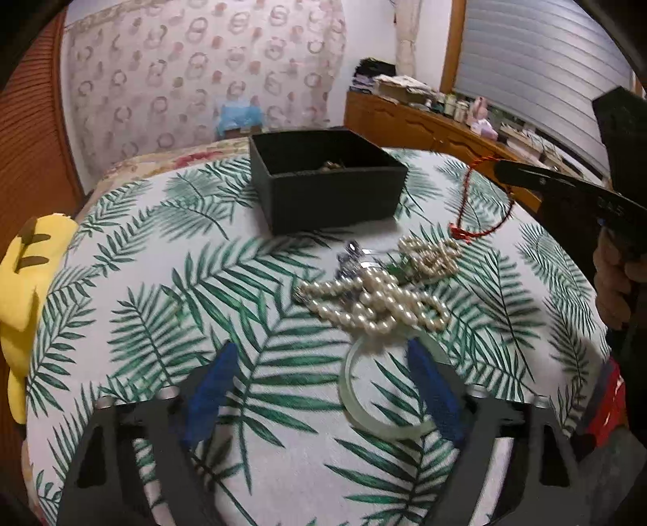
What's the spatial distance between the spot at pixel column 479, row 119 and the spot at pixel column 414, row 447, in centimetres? about 179.9 cm
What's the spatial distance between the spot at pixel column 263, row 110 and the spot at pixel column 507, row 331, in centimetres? about 219.9 cm
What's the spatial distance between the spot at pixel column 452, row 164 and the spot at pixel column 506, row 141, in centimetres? about 139.2 cm
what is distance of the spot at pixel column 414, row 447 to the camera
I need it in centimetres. about 10.5 cm
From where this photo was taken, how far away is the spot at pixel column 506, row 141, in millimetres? about 1144 mm
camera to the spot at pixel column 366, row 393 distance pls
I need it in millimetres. about 127 mm
